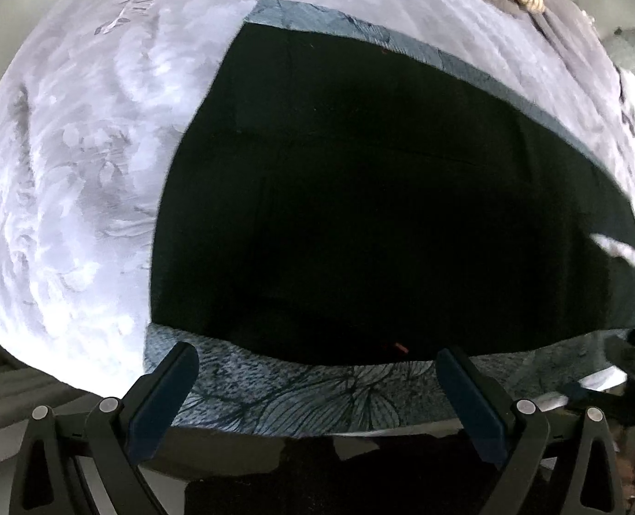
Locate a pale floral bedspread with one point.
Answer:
(64, 188)

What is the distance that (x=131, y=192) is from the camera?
0.16 m

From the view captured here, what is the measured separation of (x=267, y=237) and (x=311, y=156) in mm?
64

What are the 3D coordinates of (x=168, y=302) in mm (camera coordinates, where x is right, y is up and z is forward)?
(-76, -23, 129)

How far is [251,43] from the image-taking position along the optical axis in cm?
19.8

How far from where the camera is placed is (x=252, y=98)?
0.607 ft

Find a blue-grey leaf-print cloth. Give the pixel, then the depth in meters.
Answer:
[313,400], 0.131 meters

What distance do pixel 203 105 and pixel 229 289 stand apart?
0.445ft

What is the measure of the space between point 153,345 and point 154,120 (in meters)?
0.17

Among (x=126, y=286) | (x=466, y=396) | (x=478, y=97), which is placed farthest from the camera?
(x=478, y=97)

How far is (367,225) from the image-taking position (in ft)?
0.55

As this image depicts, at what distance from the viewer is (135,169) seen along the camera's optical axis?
6.56 inches

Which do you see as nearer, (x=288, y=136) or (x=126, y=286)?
(x=126, y=286)

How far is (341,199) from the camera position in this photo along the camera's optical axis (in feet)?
0.56

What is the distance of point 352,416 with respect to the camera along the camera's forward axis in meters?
0.13

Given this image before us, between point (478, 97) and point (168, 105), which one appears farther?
point (478, 97)

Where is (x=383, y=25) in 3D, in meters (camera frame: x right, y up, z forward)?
(0.079, 0.274, 0.244)

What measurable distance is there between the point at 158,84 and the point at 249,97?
93mm

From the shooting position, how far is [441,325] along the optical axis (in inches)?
6.25
